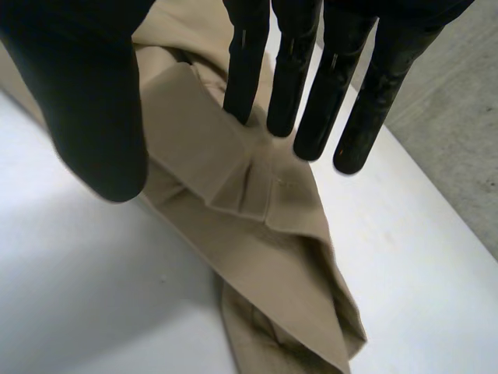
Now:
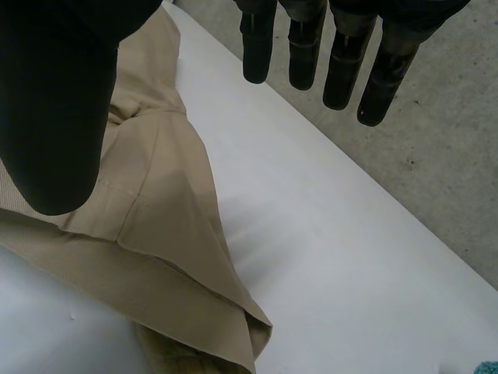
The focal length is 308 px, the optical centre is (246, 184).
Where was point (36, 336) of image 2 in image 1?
[130, 290]
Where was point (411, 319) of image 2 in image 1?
[480, 356]
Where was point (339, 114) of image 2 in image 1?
[417, 119]
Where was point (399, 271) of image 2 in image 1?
[467, 299]
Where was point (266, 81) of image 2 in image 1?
hidden
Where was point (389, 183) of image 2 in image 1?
[459, 202]
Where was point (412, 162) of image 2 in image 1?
[492, 184]
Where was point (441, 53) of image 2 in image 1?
out of view
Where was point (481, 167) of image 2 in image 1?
out of view
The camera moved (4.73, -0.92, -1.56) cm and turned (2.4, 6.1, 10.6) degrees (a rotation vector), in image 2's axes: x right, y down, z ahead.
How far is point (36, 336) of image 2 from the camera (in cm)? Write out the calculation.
Same point in image 1: (130, 290)
Lens distortion: small
With the camera's turn undone = (130, 290) rotated by (-2.4, -6.1, -10.6) degrees = (113, 334)
Parallax in x = 113 - 36 = 77 px
Pixels from centre = 113 - 246 = -133 px
Depth = (focal length × move right - pixels from centre × move ahead) / parallax = (308 × 4.73 - (-133) × (-1.56)) / 77 = (1456.84 - 207.48) / 77 = 1249.36 / 77 = 16.2 cm
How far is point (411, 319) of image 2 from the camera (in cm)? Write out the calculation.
Same point in image 1: (480, 356)
Lens distortion: small
With the camera's turn undone = (480, 356) rotated by (-2.4, -6.1, -10.6) degrees = (463, 318)
Parallax in x = 463 - 411 = 52 px
Pixels from centre = 463 - 246 = 217 px
Depth = (focal length × move right - pixels from centre × move ahead) / parallax = (308 × 4.73 - 217 × (-1.56)) / 52 = (1456.84 - (-338.52)) / 52 = 1795.36 / 52 = 34.5 cm
